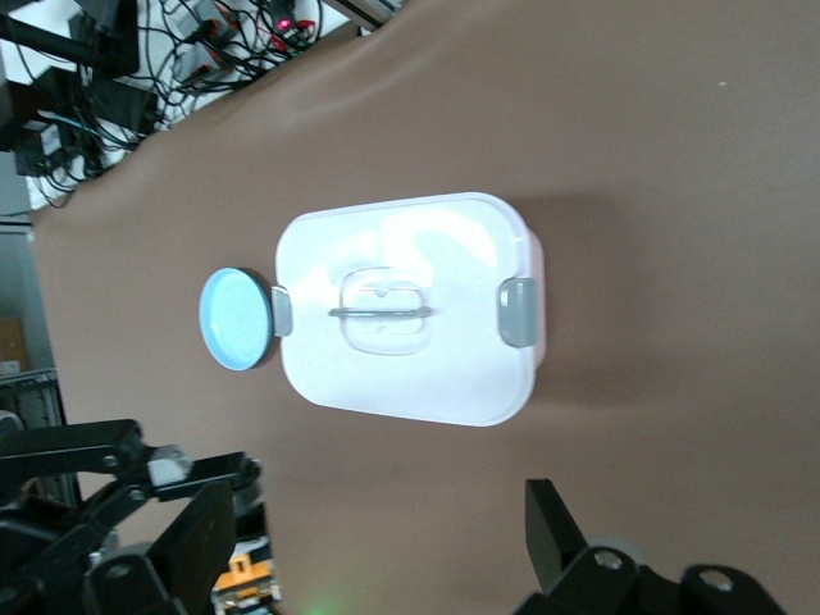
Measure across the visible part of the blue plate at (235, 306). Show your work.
True size ≈ 18.1 cm
Opposite edges: (235, 269), (235, 369)
Size in the image = 369 - 269 = 100 px
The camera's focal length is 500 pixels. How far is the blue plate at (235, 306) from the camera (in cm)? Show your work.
Depth = focal length × true size / size in the image = 500 × 18.1 / 100 = 90.5 cm
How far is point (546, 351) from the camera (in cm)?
61.6
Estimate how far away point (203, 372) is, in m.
0.97
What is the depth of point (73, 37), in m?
1.01
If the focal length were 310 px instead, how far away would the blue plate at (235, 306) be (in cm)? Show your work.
Depth = focal length × true size / size in the image = 310 × 18.1 / 100 = 56.1 cm
